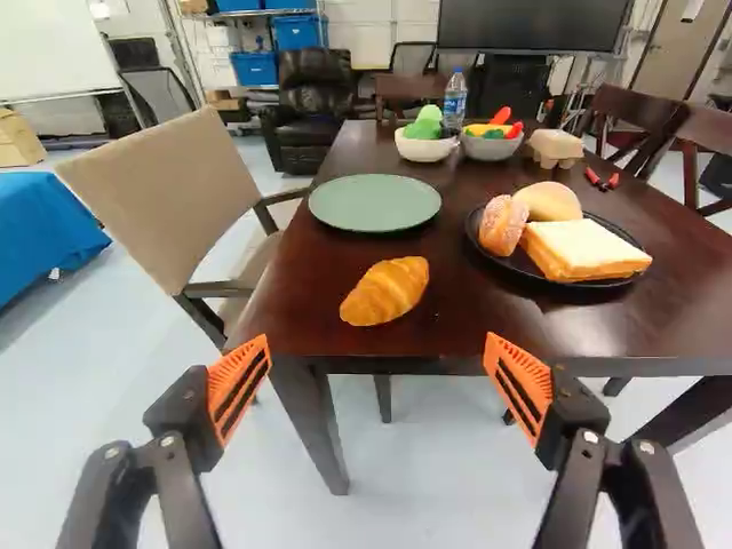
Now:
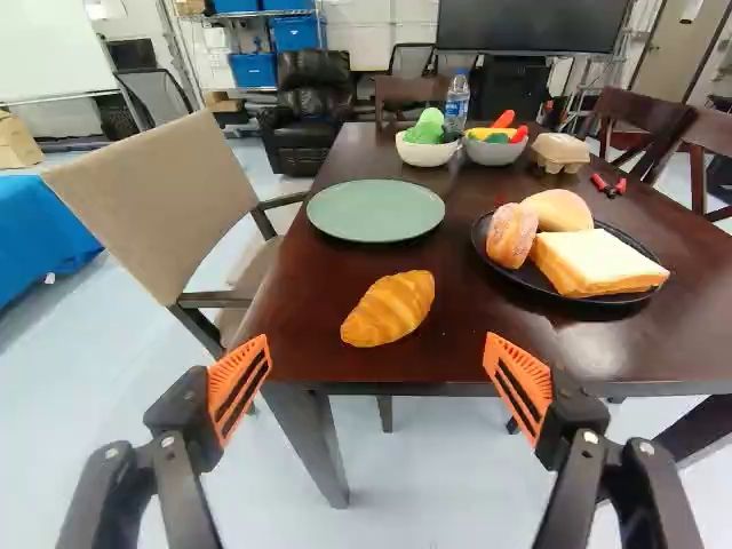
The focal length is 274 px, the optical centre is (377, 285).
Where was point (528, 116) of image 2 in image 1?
[529, 114]
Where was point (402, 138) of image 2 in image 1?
[400, 135]
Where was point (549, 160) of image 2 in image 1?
[544, 156]
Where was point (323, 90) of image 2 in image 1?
[324, 89]
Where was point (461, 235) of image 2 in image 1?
[456, 225]
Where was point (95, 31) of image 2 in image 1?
[98, 30]
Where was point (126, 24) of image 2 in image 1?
[129, 23]
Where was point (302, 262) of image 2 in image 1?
[303, 250]
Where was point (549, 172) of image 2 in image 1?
[544, 167]
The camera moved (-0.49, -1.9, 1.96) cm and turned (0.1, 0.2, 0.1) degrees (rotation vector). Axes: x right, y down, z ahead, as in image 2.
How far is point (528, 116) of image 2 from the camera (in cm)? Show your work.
In image 1: (529, 114)
Lens distortion: small
With the camera's turn undone = (529, 114) rotated by (-0.1, -0.2, -0.1) degrees = (527, 115)
Parallax in x = 527 − 528 = -1 px, too small to triangulate
Estimated depth ≈ 289.1 cm
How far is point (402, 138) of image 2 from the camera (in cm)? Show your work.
In image 1: (400, 135)
Lens distortion: small
With the camera's turn undone = (400, 135) rotated by (-0.1, -0.2, -0.1) degrees = (399, 136)
Parallax in x = 399 − 402 = -3 px, too small to triangulate
Estimated depth ≈ 71.8 cm
